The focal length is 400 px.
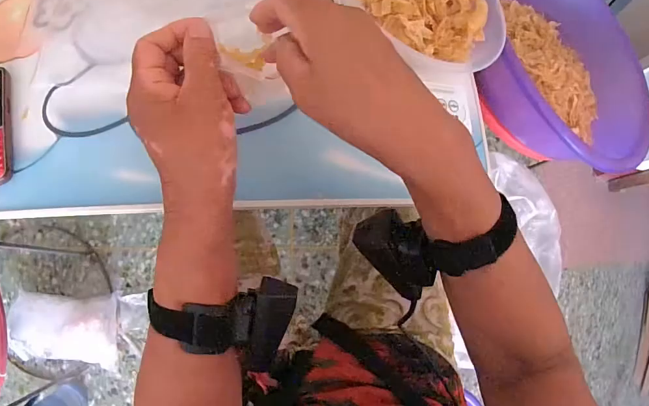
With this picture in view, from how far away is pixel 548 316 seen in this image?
0.845ft

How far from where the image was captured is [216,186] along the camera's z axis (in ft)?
0.783

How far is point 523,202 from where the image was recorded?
0.628 m

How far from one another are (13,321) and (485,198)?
88.7cm

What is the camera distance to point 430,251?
24.8 cm

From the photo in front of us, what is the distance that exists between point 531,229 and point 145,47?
0.680 metres

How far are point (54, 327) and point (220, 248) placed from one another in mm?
620

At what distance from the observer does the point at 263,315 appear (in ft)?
0.940

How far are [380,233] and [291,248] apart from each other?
0.626 meters

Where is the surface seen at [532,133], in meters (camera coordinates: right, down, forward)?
(0.280, -0.094, 0.479)

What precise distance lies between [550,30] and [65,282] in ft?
3.605

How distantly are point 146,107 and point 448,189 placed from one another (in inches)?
7.39

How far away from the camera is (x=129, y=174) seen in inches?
12.56

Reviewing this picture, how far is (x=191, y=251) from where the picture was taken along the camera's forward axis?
243mm

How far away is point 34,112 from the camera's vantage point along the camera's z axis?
1.010ft

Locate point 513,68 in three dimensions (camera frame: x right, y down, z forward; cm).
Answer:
(22.0, -15.3, 40.6)

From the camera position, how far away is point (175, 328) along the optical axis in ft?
0.813

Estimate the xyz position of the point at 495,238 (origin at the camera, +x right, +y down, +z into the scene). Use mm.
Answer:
(105, 20, 229)
